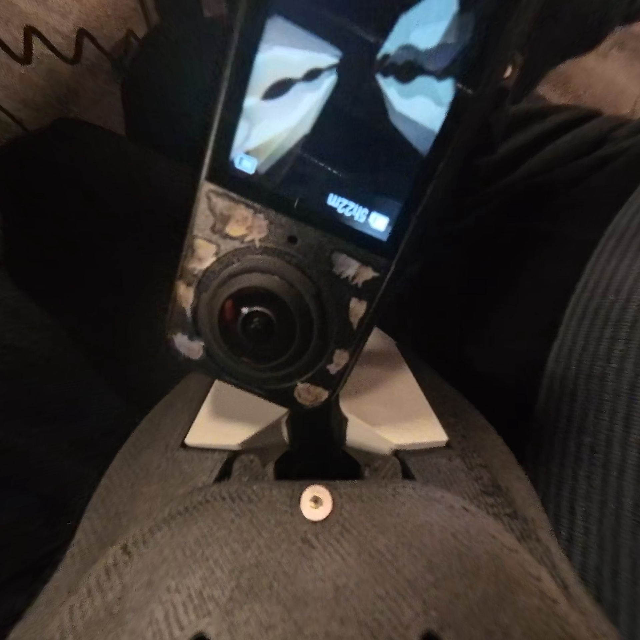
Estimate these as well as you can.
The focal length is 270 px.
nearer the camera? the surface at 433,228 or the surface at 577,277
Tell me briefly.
the surface at 577,277

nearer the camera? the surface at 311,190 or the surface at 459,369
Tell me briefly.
the surface at 311,190

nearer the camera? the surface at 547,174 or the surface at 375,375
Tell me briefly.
the surface at 375,375

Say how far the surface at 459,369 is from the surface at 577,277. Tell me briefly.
The distance is about 6.5 cm.

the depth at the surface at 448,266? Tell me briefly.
Around 16.2 cm.

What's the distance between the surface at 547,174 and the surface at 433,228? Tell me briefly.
I get 6.8 cm.

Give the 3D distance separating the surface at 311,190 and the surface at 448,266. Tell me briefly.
They're about 13.6 cm apart.

